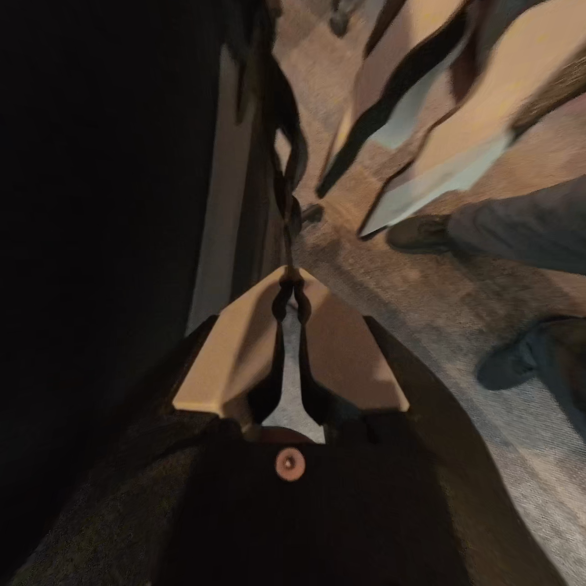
Where along the depth axis is point (204,410), counting from the camera in centimetres?
about 6 centimetres
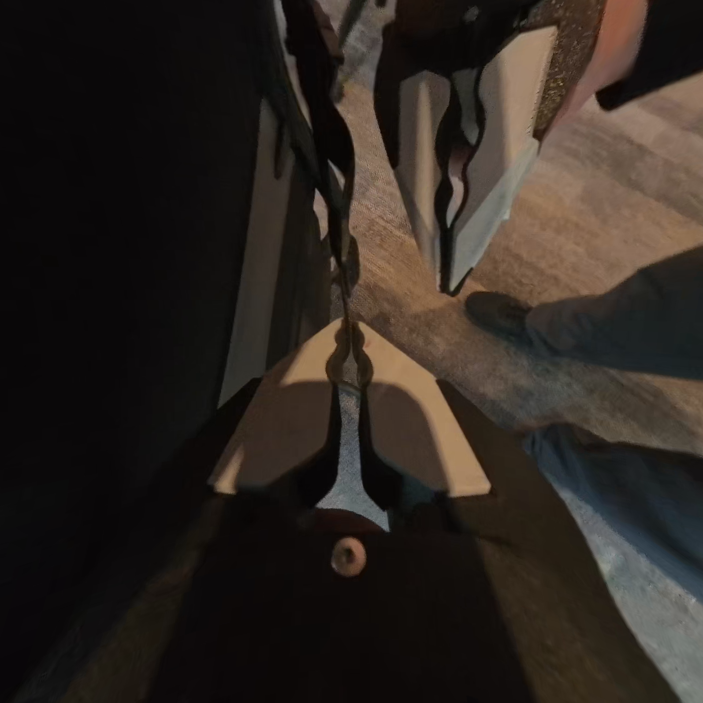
Where along the depth axis is point (351,308), counting from the camera in centimetres?
about 92 centimetres
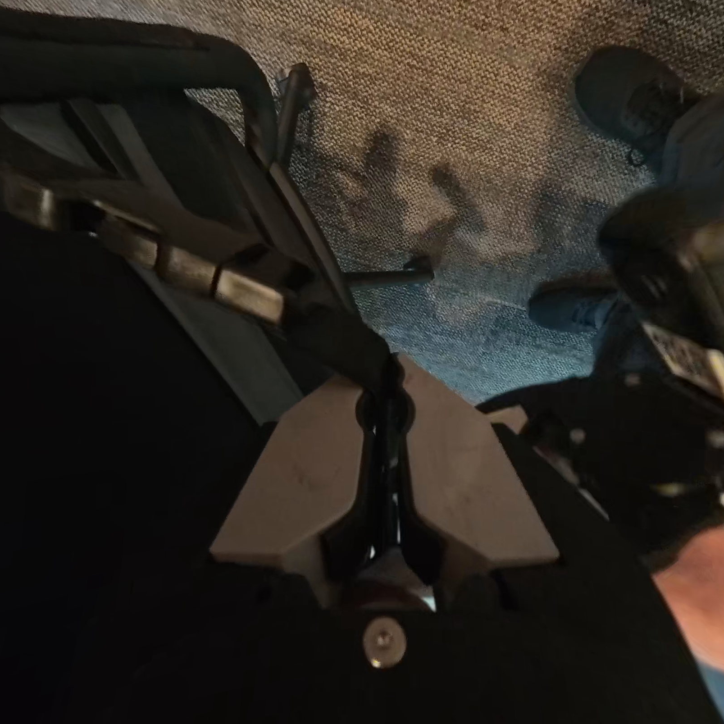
Where along the depth axis is the thin black strap located at (353,344), counting from the camera in centimetres?
about 11 centimetres
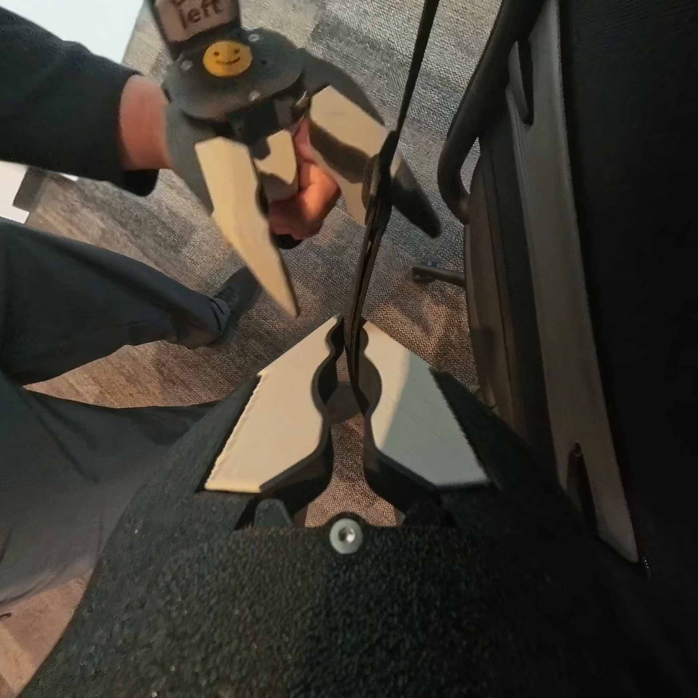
Where along the depth axis is the thin black strap located at (379,177), counting from the camera in centimetres?
about 14 centimetres
